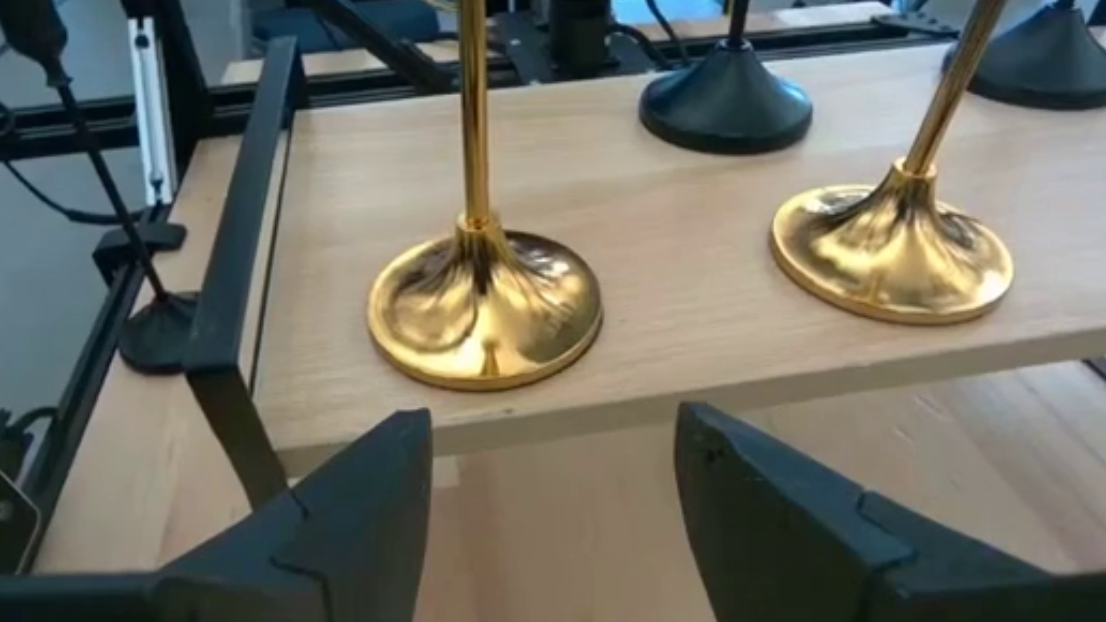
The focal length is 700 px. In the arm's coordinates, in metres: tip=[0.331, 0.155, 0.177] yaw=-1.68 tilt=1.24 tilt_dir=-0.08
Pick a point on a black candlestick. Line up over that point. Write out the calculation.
Black candlestick: at (1047, 69)
Going straight down, the gripper lands at: (563, 593)
Offset right in the image ≈ 0.218 m
Offset up in the image ≈ 0.216 m
Image right, in the arm's axes = (cos(yaw), sin(yaw)) = (cos(-1.68), sin(-1.68)) = (-0.109, -0.994)
Image up, in the arm's axes = (-sin(yaw), cos(yaw)) = (0.994, -0.109)
Move = offset right · image right + offset up · image up = 0.218 · (-0.109, -0.994) + 0.216 · (0.994, -0.109) = (0.191, -0.240) m
Target = tip + move = (0.331, 0.155) + (0.191, -0.240) = (0.522, -0.085) m
Distance to move = √(0.191² + (-0.240)²) = 0.307 m
Lined up before moving (within 0.02 m)? 0.307 ≥ 0.02, so no
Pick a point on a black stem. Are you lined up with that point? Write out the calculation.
Black stem: at (65, 91)
Going straight down, the gripper lands at: (563, 593)
Offset right in the image ≈ -0.211 m
Offset up in the image ≈ 0.234 m
Image right, in the arm's axes = (cos(yaw), sin(yaw)) = (cos(-1.68), sin(-1.68)) = (-0.109, -0.994)
Image up, in the arm's axes = (-sin(yaw), cos(yaw)) = (0.994, -0.109)
Move = offset right · image right + offset up · image up = -0.211 · (-0.109, -0.994) + 0.234 · (0.994, -0.109) = (0.256, 0.184) m
Target = tip + move = (0.331, 0.155) + (0.256, 0.184) = (0.587, 0.339) m
Distance to move = √(0.256² + 0.184²) = 0.315 m
Lined up (within 0.02 m)? 0.315 ≥ 0.02, so no
